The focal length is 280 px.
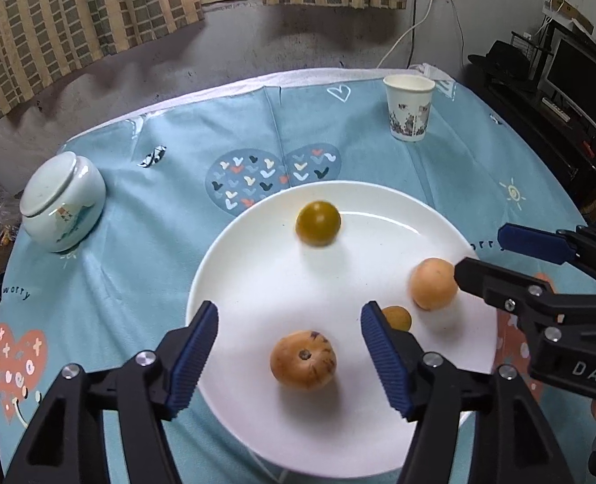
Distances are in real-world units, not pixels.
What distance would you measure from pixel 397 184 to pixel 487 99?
1021 millimetres

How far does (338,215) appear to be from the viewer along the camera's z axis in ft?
0.79

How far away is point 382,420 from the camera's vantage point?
17.0cm

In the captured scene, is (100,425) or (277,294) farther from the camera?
(277,294)

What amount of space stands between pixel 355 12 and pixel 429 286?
3.182 ft

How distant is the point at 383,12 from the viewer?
69.2cm

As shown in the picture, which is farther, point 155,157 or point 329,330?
point 155,157

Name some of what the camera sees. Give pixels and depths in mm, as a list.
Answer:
- brown speckled fruit (303, 359): 171 mm
- lidded ceramic jar (61, 201): 226 mm
- dark green round fruit (318, 223): 233 mm
- white plate (244, 272): 237 mm

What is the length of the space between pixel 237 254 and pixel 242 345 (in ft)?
0.26

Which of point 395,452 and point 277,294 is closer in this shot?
point 395,452

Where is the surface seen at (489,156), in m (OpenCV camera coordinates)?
(0.284, -0.124, 0.320)

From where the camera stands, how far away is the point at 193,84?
0.80 m

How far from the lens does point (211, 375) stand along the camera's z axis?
175 millimetres

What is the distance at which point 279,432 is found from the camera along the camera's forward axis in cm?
16.3

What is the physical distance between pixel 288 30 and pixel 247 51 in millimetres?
159

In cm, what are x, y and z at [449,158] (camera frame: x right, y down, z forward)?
(20.8, -11.1, 32.2)

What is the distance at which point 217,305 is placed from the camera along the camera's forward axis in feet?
0.70

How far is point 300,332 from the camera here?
18.8 centimetres
